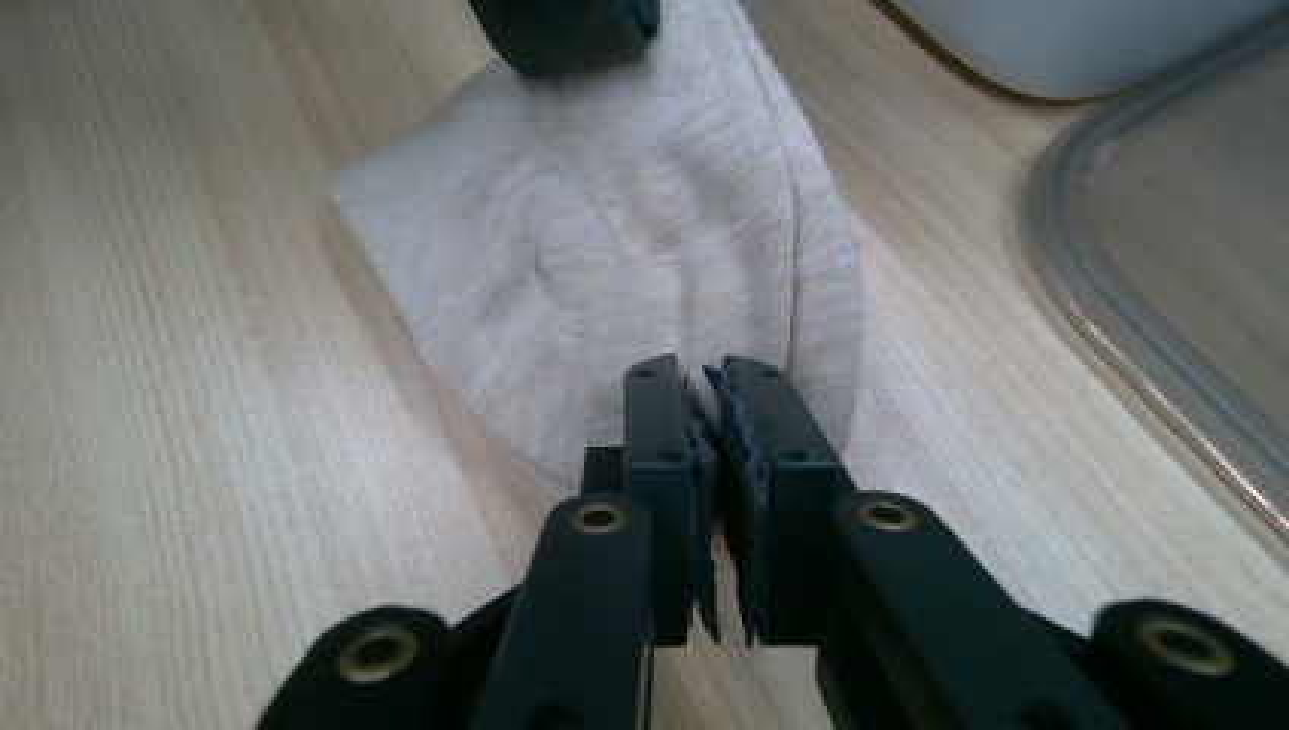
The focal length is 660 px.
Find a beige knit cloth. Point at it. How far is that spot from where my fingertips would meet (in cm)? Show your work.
Where the fingertips would meet: at (695, 403), depth ≈ 11.2 cm
Beige knit cloth: at (603, 223), depth ≈ 10.5 cm
Ahead = object depth − fingertip depth = 10.5 − 11.2 = -0.7 cm
Right of the fingertips ≈ -1.5 cm
Down from the fingertips ≈ -2.9 cm
Distance = √(ahead² + right² + down²) = √((-0.7)² + (-1.5)² + (-2.9)²) = 3.3 cm
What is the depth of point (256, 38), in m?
0.168
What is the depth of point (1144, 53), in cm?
13.8
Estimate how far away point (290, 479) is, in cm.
12.0
